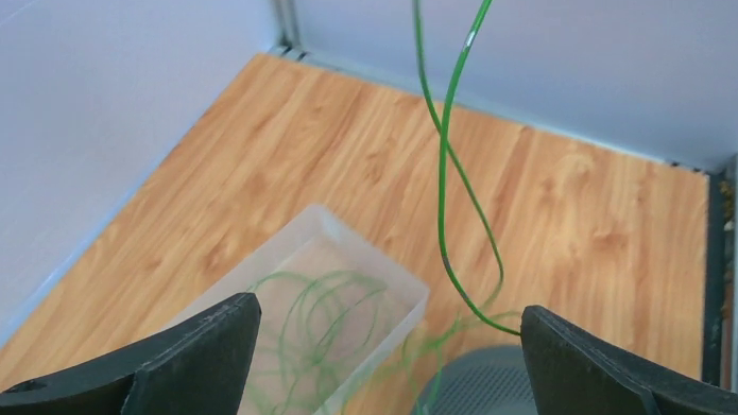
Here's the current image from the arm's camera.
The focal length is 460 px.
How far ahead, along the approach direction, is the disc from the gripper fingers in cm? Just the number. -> 6.8
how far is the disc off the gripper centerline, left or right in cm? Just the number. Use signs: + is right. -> 7.7
